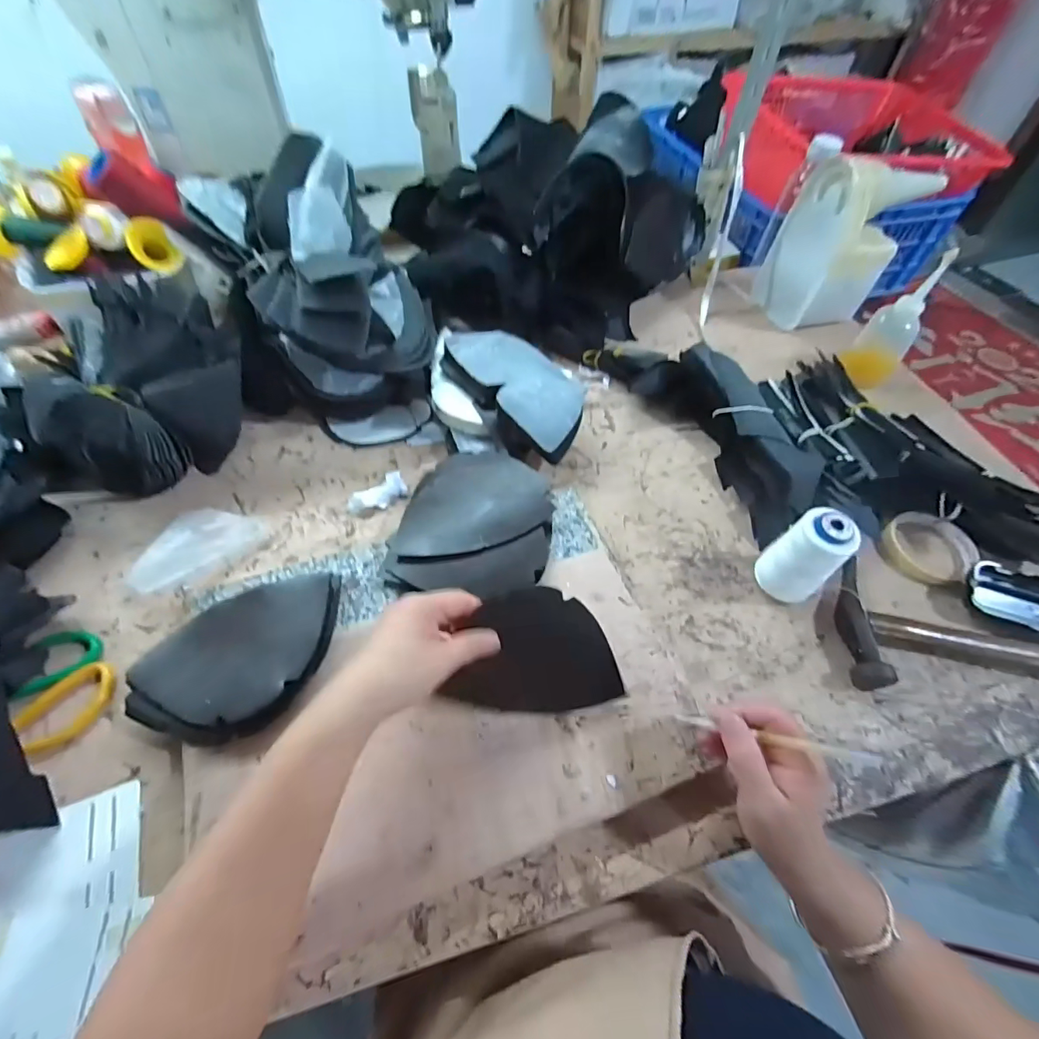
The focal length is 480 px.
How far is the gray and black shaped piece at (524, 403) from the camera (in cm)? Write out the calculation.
Edge pixels: (446, 334), (566, 453)
True size ≈ 20.5 cm
Apparent size = √((566 − 446)² + (453 − 334)²) = 169 px
Depth = focal length × true size ÷ apparent size = 480 × 20.5 ÷ 169 = 58.2 cm
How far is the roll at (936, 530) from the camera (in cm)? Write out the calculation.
Edge pixels: (884, 527), (965, 579)
True size ≈ 10.5 cm
Apparent size = √((965 − 884)² + (579 − 527)²) = 96 px
Depth = focal length × true size ÷ apparent size = 480 × 10.5 ÷ 96 = 52.5 cm
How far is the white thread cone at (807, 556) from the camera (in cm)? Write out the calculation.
Edge pixels: (767, 595), (847, 515)
True size ≈ 10.7 cm
Apparent size = √((847 − 767)² + (595 − 515)²) = 113 px
Depth = focal length × true size ÷ apparent size = 480 × 10.7 ÷ 113 = 45.5 cm
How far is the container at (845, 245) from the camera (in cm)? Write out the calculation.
Edge pixels: (888, 165), (774, 326)
True size ≈ 28.8 cm
Apparent size = √((888 − 774)² + (326 − 165)²) = 197 px
Depth = focal length × true size ÷ apparent size = 480 × 28.8 ÷ 197 = 70.2 cm
